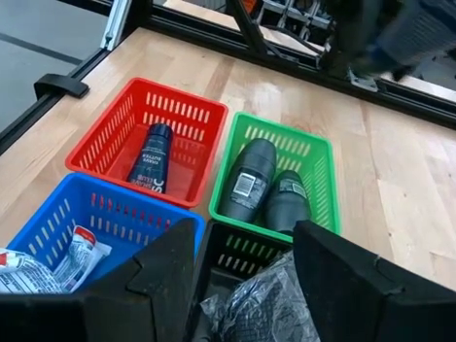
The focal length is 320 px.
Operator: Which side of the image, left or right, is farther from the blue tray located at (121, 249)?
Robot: right
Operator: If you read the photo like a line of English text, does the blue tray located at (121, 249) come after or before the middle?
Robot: before
